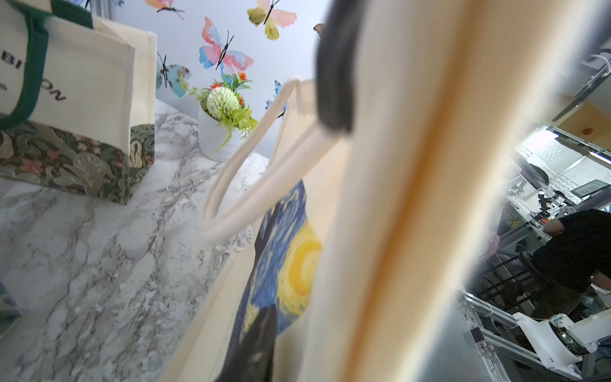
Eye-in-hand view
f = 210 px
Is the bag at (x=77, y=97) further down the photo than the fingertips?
No
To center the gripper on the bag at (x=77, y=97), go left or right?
Left
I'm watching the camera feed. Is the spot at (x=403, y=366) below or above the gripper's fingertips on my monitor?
Below
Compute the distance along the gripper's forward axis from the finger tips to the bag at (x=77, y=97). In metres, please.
~0.23 metres
